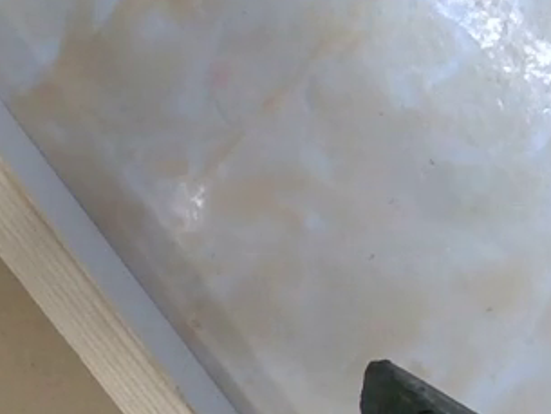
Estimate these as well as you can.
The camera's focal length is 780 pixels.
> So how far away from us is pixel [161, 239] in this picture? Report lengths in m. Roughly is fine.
about 0.19 m
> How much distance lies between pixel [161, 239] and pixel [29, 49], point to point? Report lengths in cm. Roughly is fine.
about 5 cm
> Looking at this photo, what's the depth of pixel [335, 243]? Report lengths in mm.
about 188 mm
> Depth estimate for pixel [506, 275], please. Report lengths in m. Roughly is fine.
about 0.19 m
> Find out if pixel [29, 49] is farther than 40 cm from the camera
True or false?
false
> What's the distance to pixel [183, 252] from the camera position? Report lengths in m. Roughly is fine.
about 0.19 m
